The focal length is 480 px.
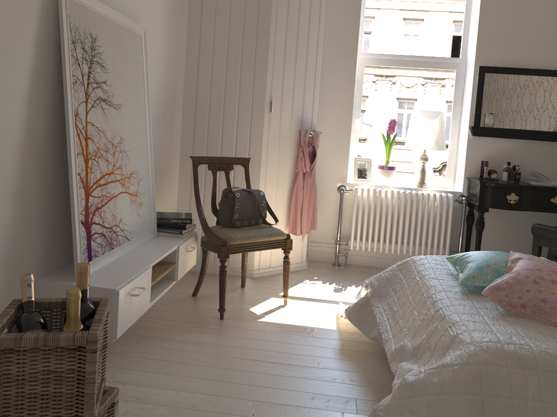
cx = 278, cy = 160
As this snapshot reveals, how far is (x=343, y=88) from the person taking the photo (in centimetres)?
404

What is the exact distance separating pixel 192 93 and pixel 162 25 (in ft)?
2.08

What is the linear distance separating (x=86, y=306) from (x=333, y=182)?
2895 millimetres

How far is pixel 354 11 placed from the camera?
13.1ft

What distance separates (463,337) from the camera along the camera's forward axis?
1481 mm

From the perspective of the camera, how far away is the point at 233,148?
350 cm

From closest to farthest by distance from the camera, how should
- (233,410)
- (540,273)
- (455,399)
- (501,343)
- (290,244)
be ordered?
(455,399) → (501,343) → (540,273) → (233,410) → (290,244)

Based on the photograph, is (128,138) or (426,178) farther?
(426,178)

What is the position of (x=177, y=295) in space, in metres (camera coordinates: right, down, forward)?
(-0.65, 0.86, 3.06)

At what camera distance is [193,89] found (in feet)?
11.5

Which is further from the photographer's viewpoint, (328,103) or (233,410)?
(328,103)

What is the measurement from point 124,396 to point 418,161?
10.3 feet

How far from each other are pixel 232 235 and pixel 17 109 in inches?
55.3

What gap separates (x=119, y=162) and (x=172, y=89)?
110 centimetres

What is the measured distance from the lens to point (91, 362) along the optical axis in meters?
1.23

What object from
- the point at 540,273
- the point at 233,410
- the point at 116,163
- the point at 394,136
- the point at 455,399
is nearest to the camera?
the point at 455,399

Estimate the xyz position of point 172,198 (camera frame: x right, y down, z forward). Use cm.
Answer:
(-76, 28, 345)

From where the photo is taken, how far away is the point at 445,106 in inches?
165

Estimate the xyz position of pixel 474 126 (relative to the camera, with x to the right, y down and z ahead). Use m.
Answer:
(1.58, -0.28, 3.87)

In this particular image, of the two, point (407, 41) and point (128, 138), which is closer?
point (128, 138)

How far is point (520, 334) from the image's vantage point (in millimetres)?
1496

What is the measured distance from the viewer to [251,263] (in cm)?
353

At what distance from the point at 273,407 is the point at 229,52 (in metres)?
2.38
